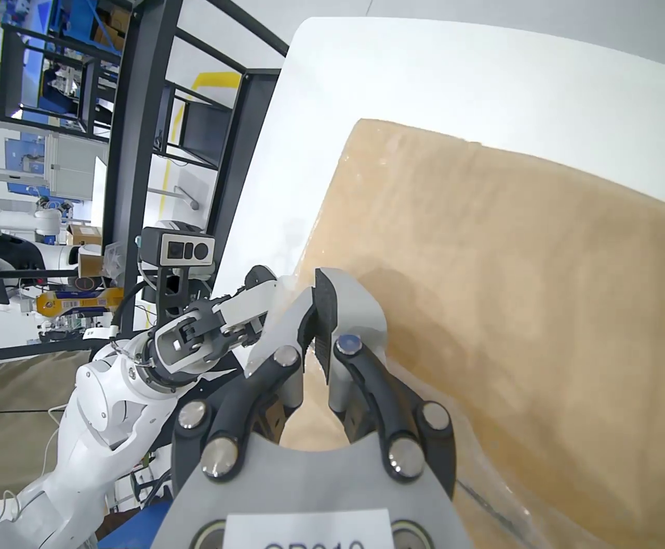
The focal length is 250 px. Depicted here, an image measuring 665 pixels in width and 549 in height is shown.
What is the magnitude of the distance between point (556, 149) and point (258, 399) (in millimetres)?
275

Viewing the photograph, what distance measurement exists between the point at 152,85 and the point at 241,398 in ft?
1.835

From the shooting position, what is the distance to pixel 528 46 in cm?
19.6

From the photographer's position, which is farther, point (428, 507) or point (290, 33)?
point (290, 33)

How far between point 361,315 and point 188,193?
6.583ft

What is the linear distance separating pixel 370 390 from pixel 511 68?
301 mm

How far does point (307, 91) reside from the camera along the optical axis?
14.32 inches

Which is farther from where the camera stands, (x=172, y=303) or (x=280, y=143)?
(x=280, y=143)

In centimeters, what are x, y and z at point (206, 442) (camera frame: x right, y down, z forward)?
(-3.0, 4.4, 6.3)

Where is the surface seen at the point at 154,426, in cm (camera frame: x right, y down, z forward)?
(-19.3, 17.5, 27.9)

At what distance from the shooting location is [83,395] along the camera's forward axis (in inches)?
10.08

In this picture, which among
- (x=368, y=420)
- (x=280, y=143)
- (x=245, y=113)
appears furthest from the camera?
(x=245, y=113)

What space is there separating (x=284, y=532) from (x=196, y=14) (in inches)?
108.31

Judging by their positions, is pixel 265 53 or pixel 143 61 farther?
pixel 265 53

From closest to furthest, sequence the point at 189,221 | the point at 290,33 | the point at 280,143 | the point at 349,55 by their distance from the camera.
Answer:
the point at 349,55, the point at 280,143, the point at 290,33, the point at 189,221

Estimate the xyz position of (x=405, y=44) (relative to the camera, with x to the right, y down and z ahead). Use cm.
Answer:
(9.3, -26.2, 27.0)

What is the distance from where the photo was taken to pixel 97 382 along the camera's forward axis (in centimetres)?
24.3

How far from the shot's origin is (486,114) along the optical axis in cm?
22.2

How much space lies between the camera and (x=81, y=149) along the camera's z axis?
2517mm

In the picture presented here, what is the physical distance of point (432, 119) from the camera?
25.5 cm

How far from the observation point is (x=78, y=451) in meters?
0.267

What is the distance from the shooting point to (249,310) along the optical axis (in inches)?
7.16

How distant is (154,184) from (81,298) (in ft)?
5.815
